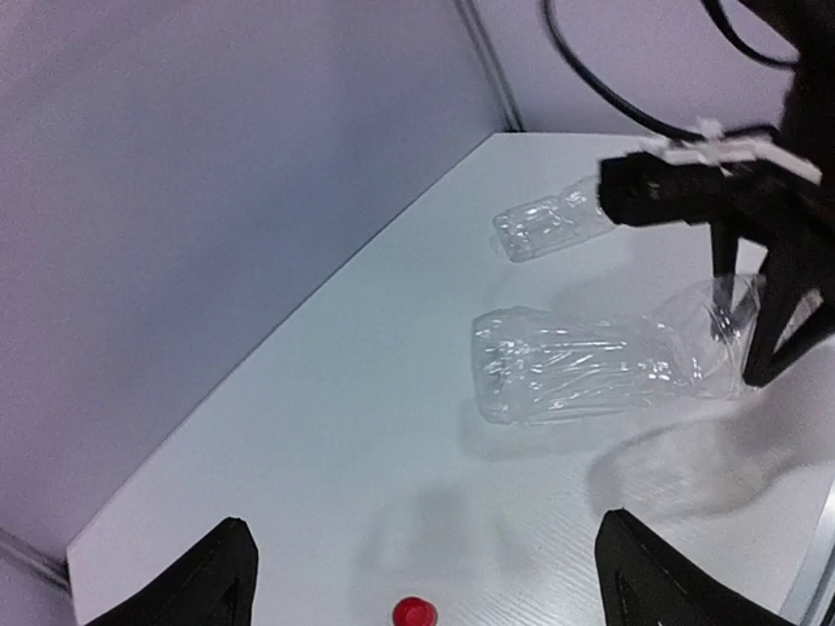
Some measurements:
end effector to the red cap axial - 9.7cm.
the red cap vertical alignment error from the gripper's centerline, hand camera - 25.1cm down.
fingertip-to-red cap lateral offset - 0.3cm to the right.
